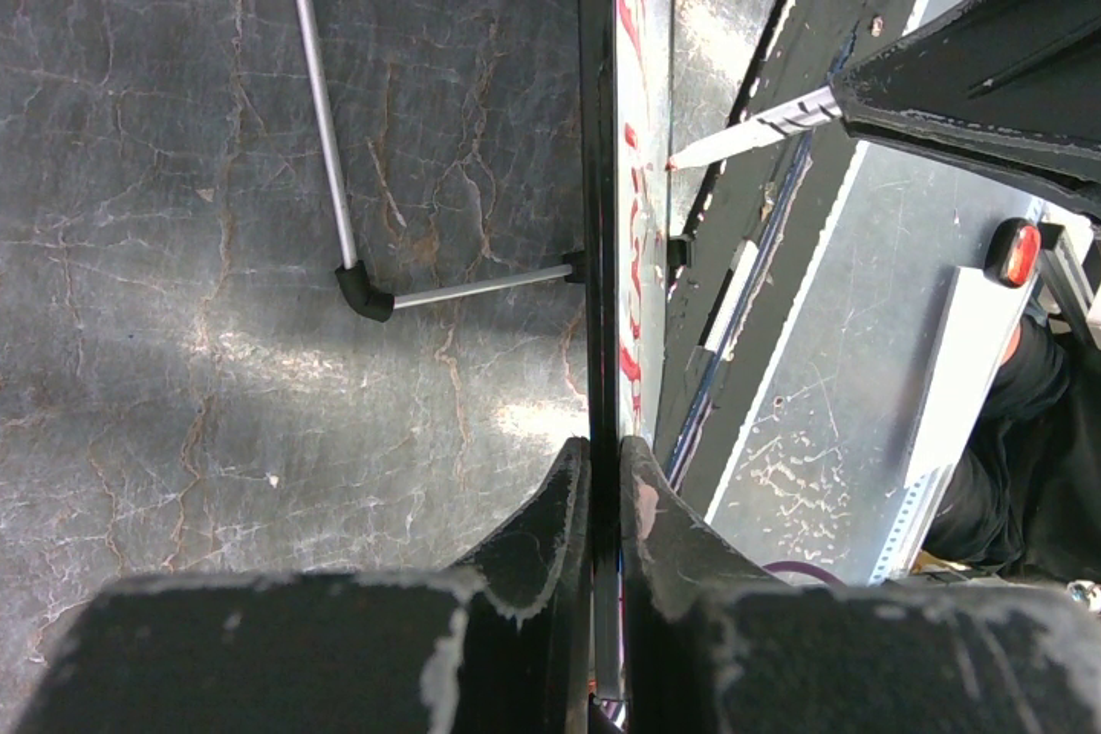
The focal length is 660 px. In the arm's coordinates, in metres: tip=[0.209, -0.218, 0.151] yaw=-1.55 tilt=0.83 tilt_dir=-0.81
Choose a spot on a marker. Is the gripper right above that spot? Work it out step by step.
Marker: at (805, 113)
Going straight down, the gripper lands at: (372, 315)
Gap right in the image: about 0.101 m
Gap up in the image: about 0.071 m
Image right, in the arm's axes = (cos(yaw), sin(yaw)) = (cos(-1.55), sin(-1.55)) = (0.021, -1.000)
Image up, in the arm's axes = (-sin(yaw), cos(yaw)) = (1.000, 0.021)
Move = gap right * image right + gap up * image up = 0.101 * (0.021, -1.000) + 0.071 * (1.000, 0.021) = (0.073, -0.100) m
New position = tip + move = (0.209, -0.218) + (0.073, -0.100) = (0.282, -0.318) m
Distance to move = sqrt(0.073^2 + (-0.100)^2) = 0.124 m
Lined up (within 0.02 m)? 0.124 >= 0.02, so no
